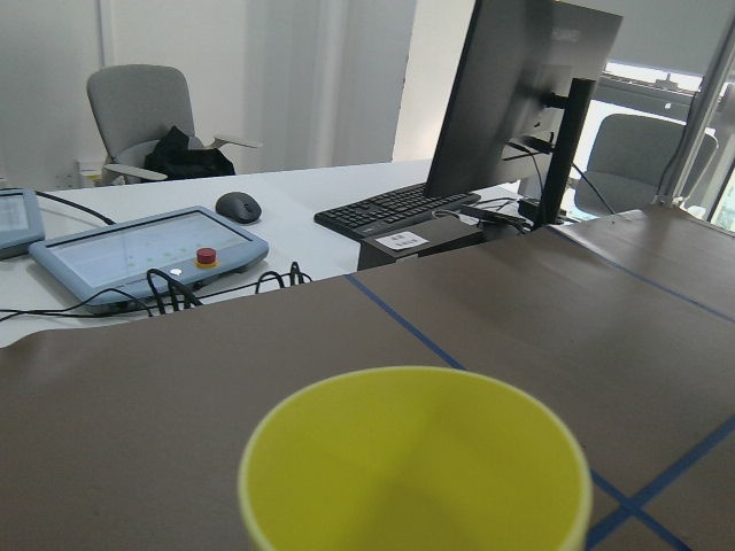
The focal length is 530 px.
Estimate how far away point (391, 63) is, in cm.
203.4
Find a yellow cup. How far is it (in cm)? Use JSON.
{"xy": [386, 458], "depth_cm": 14.7}
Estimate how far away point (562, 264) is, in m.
0.784
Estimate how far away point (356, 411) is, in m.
0.141
